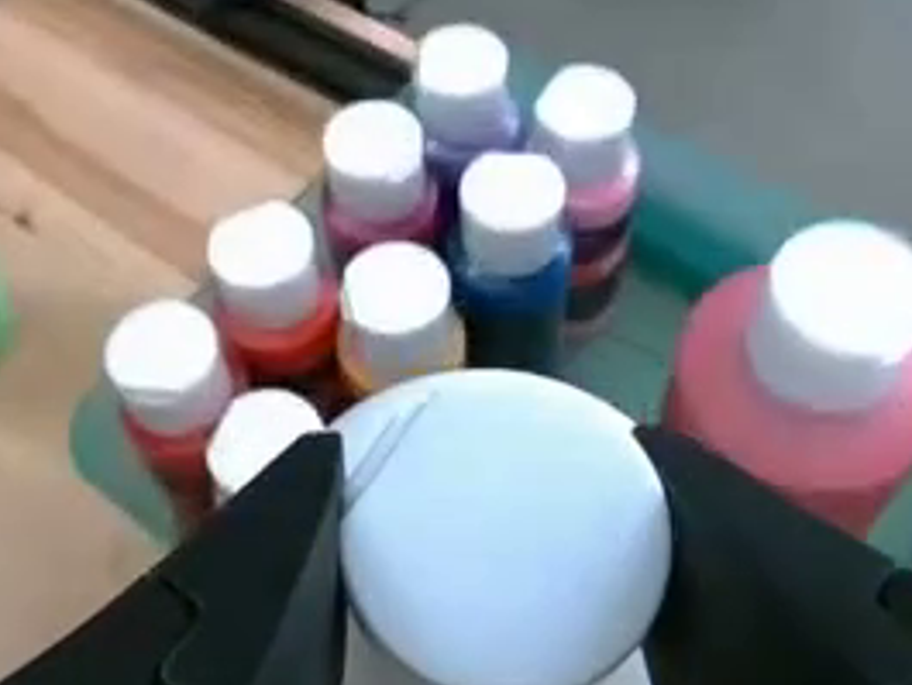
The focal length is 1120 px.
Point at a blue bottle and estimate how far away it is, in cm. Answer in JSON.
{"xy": [514, 246], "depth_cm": 28.2}
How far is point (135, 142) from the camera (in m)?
0.438
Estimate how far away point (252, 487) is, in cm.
9.1
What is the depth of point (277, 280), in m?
0.274
